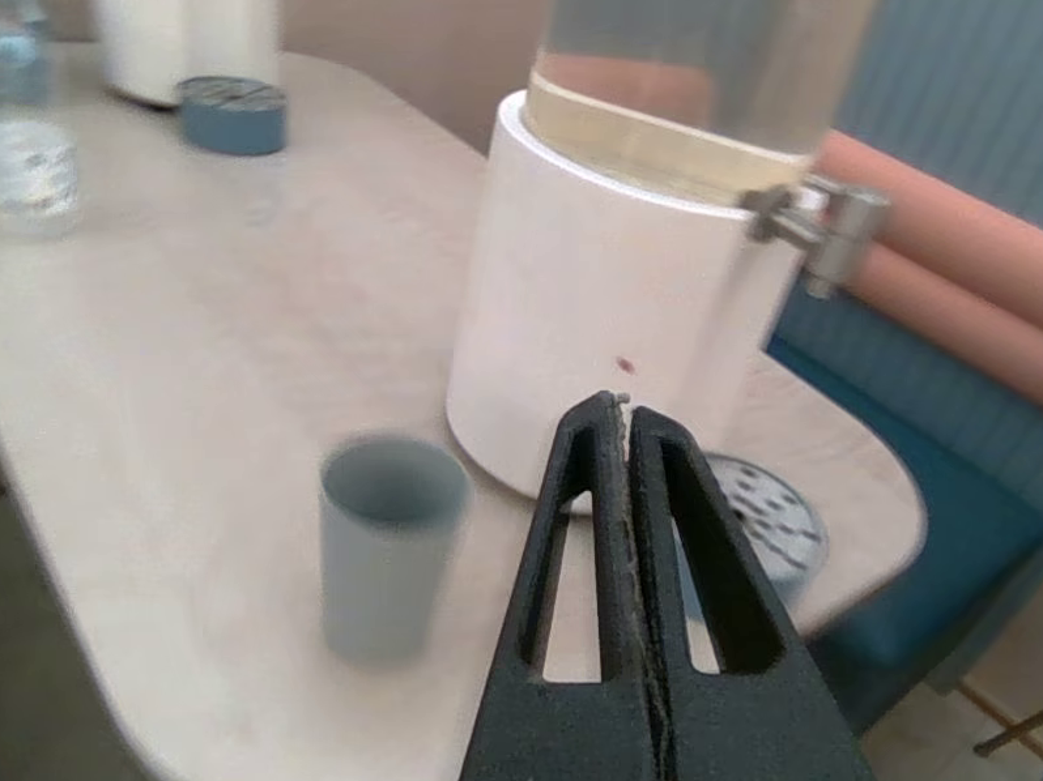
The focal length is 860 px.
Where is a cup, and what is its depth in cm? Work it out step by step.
Position in the image: (391, 547)
Opposite edges: (320, 551), (451, 551)
Apparent size = 451 − 320 = 131 px
Real size ≈ 6.8 cm
Depth = focal length × real size ÷ apparent size = 860 × 6.8 ÷ 131 = 44.6 cm
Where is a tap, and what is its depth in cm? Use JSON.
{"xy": [824, 229], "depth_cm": 47.8}
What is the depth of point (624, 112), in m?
0.461
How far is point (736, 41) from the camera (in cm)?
43.3
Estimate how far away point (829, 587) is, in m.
0.641
